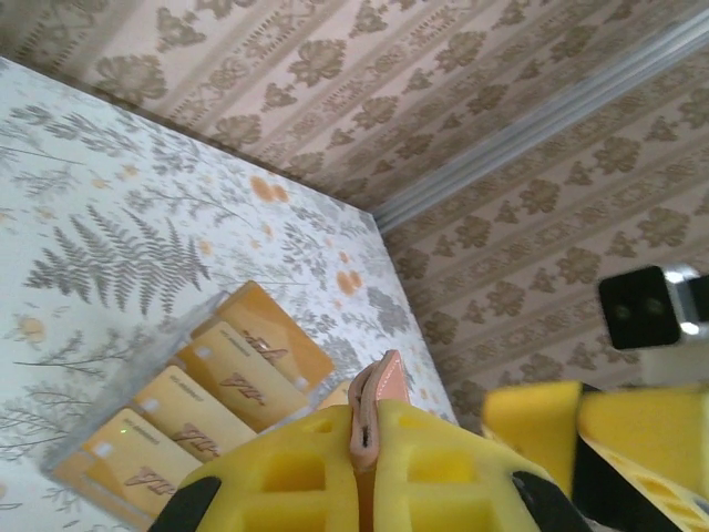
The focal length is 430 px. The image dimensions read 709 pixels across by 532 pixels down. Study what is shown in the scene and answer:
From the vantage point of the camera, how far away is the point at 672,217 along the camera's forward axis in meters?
0.664

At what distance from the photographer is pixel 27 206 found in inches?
11.76

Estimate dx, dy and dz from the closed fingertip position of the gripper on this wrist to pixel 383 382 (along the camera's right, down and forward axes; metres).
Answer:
(0.005, -0.005, 0.014)

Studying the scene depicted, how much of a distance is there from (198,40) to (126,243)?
0.206 meters

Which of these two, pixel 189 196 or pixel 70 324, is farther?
pixel 189 196

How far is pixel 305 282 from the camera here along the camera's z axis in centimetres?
55.5

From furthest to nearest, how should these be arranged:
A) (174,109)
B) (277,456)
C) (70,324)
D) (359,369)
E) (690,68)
(690,68) → (359,369) → (174,109) → (70,324) → (277,456)

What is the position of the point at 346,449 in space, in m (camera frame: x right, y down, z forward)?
(-0.002, 0.030, 0.071)

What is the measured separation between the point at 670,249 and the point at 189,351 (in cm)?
71.1

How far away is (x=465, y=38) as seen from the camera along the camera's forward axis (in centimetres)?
53.4

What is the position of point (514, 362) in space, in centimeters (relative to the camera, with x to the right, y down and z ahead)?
(27.7, 17.0, 76.2)

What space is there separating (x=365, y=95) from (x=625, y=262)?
491 millimetres

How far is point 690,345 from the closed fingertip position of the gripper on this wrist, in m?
0.192

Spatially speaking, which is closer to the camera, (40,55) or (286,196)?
(40,55)

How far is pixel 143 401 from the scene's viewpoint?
0.254 meters

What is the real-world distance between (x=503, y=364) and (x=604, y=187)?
1.137 ft

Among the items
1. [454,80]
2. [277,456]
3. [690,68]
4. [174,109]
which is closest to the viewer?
[277,456]

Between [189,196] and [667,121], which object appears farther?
[667,121]

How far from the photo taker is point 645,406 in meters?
0.142

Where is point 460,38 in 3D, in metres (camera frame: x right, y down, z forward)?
(0.126, -0.283, 0.531)

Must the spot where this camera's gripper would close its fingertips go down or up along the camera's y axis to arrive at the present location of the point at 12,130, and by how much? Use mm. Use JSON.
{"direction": "up", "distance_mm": 135}

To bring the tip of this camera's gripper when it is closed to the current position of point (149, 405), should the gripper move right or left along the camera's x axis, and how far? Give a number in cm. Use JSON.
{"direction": "left", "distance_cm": 12.7}

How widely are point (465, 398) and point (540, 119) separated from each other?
521 mm

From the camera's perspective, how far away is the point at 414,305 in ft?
2.860

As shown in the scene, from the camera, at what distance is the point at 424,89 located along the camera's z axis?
0.599 m

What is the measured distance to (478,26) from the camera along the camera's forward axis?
524 millimetres

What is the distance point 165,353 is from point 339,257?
1.181 ft
